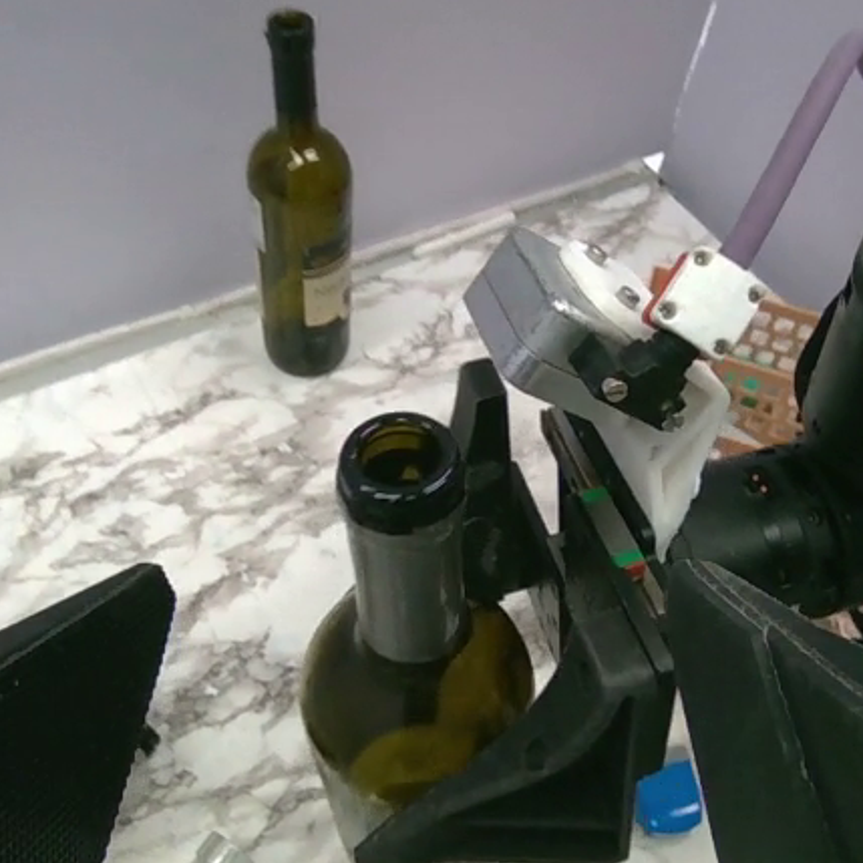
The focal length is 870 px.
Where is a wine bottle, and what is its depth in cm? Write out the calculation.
Pixel: (298, 159)
Edges: (250, 193), (351, 193)
Size in pixels = 351 - 250 = 101 px
Actual size: about 7.0 cm
Distance from the camera = focal length * actual size / size in pixels = 870 * 7.0 / 101 = 60.3 cm
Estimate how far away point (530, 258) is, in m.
0.202
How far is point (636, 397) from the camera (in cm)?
19.0
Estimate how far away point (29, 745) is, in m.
0.099
